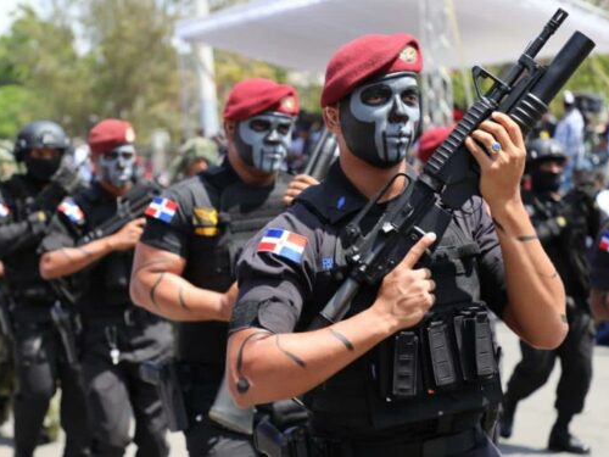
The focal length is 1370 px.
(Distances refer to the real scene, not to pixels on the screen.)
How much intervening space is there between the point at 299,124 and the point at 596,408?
28.5ft

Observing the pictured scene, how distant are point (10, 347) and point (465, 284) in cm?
602

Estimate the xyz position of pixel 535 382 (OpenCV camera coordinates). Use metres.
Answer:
(1.45, 0.97, 8.64)

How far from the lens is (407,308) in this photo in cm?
321

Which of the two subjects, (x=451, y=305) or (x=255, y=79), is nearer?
(x=451, y=305)

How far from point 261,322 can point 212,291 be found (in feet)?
6.80

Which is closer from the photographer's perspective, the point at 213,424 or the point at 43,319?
the point at 213,424

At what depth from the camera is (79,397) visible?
7266 mm

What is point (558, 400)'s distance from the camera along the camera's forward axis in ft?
27.9

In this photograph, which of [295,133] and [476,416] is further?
[295,133]

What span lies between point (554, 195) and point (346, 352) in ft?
19.6

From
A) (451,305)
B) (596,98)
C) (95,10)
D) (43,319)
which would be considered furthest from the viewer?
(95,10)

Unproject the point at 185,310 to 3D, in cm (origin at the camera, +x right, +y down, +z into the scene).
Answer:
(-45, 31, 518)

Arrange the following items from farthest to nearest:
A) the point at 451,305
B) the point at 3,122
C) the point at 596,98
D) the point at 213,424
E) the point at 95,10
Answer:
the point at 3,122 > the point at 95,10 > the point at 596,98 > the point at 213,424 > the point at 451,305

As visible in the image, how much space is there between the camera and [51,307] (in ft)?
25.2

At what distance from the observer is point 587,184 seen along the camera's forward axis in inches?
351

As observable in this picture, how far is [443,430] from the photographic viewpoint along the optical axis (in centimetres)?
351

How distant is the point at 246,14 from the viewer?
15.4 metres

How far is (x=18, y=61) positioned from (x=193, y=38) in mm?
26345

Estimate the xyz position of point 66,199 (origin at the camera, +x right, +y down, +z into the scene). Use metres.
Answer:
(-1.26, -0.16, 7.23)

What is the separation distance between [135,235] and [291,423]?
2082 millimetres

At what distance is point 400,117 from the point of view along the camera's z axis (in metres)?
3.47

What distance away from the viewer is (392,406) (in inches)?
135
